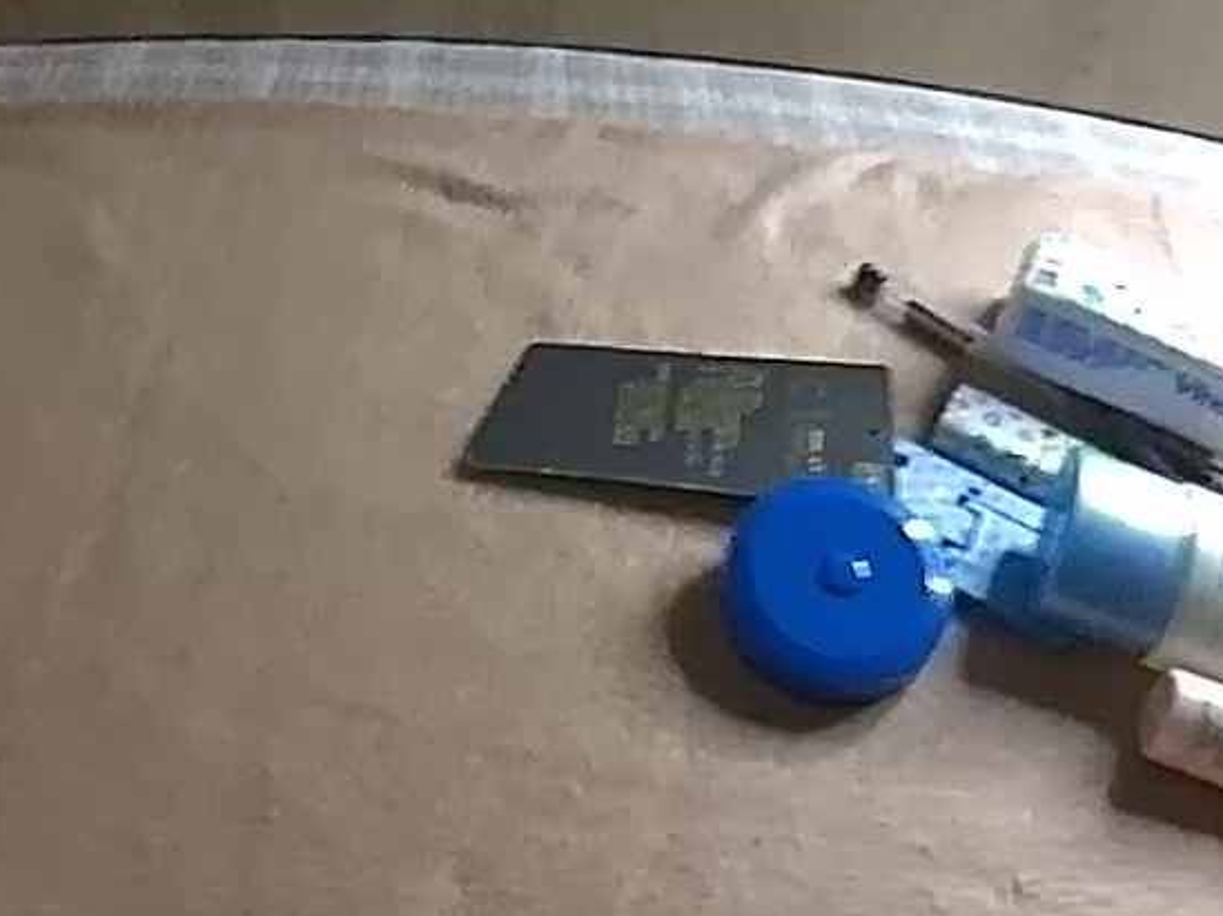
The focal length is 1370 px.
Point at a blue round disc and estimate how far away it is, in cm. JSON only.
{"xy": [836, 605], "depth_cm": 27.6}
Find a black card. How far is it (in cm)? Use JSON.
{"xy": [575, 415], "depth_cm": 32.4}
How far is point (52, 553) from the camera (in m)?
0.301
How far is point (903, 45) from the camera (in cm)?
43.0
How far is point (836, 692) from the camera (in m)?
0.274
